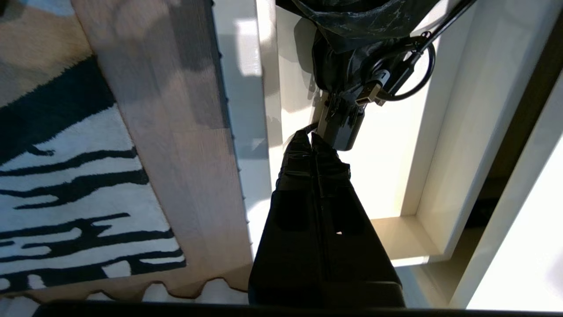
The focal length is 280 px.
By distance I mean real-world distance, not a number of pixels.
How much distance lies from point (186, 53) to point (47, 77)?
0.821 ft

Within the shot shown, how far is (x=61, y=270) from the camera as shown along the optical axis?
0.761m

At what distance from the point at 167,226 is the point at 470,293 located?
66.3 centimetres

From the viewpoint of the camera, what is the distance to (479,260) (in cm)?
25.0

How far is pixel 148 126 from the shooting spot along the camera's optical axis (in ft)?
1.901

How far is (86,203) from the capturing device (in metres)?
0.652

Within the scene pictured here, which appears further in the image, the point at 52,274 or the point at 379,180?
the point at 52,274

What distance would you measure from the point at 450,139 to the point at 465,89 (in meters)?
0.055

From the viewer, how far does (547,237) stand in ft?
0.740

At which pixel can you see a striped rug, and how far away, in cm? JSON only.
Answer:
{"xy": [66, 185], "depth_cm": 62.1}

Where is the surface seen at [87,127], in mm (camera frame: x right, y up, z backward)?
(-387, 65, -558)

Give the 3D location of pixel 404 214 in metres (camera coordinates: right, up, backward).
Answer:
(0.165, -0.074, -0.379)

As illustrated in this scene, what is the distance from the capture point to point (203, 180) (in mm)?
670

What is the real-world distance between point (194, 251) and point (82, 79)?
0.502 meters

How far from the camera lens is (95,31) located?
476 mm

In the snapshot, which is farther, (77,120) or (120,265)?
(120,265)

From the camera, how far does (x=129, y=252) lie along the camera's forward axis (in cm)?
75.6

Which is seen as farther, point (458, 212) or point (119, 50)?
point (119, 50)

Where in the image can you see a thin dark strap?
(313, 126)
